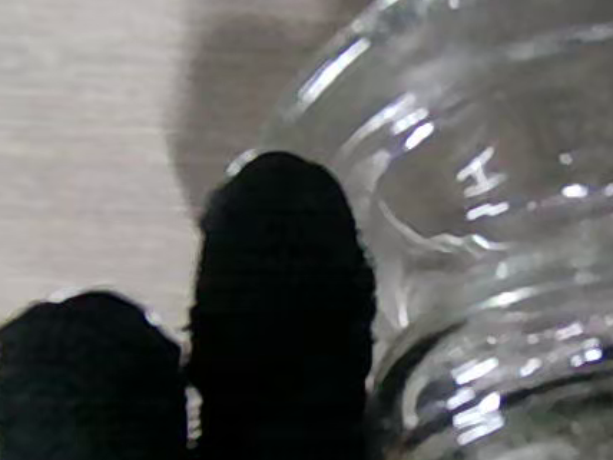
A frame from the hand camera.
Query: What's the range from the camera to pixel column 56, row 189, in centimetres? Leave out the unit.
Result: 12
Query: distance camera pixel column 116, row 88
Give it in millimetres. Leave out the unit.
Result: 106
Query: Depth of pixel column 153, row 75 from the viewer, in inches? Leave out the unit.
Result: 4
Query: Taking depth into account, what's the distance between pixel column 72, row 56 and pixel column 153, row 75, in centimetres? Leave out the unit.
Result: 1
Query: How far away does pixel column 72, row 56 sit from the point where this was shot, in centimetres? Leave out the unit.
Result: 10
